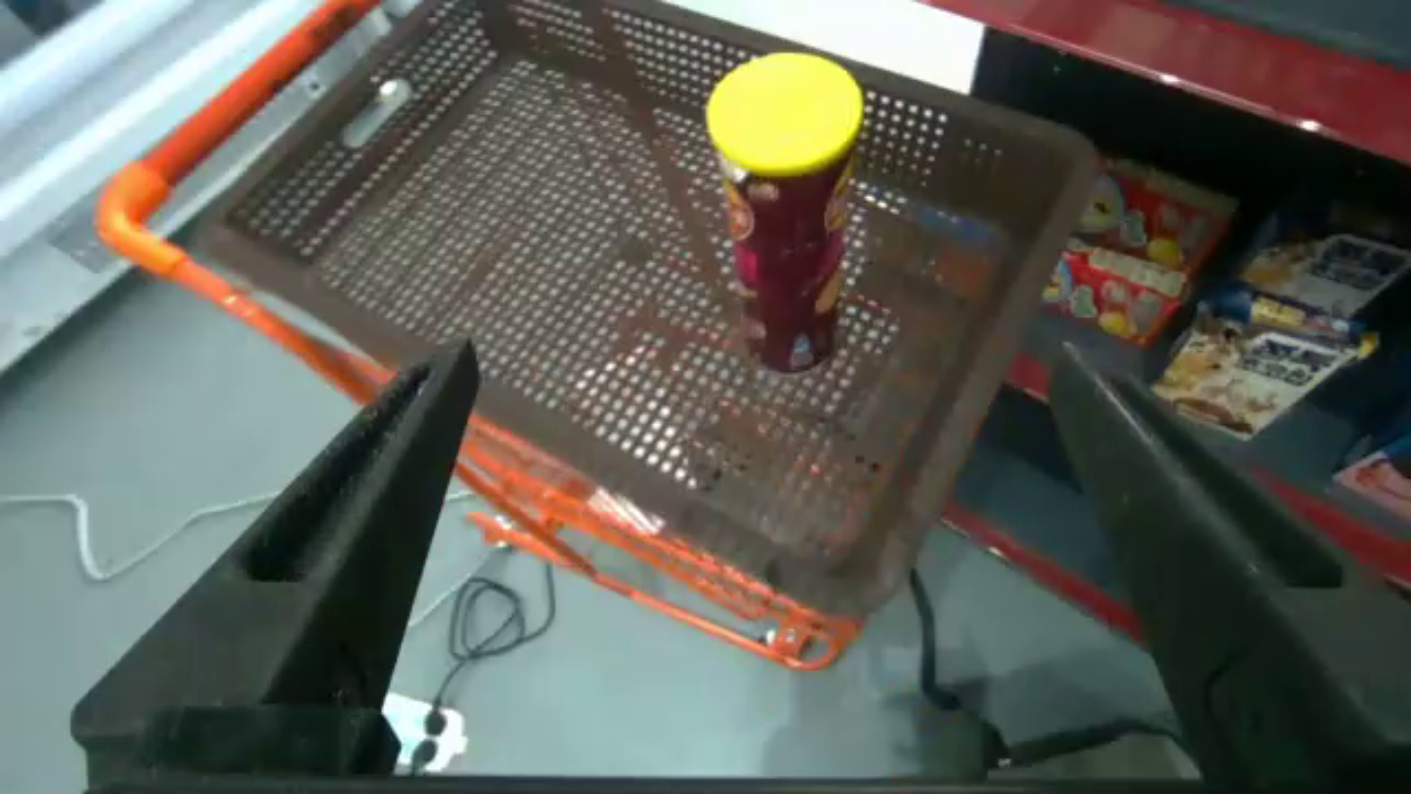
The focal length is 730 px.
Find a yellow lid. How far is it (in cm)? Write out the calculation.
Pixel: (785, 113)
Edge pixels: (706, 114), (860, 114)
Apparent size = 860 − 706 = 154 px
Physical size ≈ 7.3 cm
Distance from the camera = focal length × physical size / apparent size = 730 × 7.3 / 154 = 34.6 cm
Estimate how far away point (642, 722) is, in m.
1.17
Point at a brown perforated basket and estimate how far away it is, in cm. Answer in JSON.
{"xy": [442, 199], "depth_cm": 63.0}
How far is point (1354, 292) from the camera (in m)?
0.69
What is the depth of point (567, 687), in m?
1.19
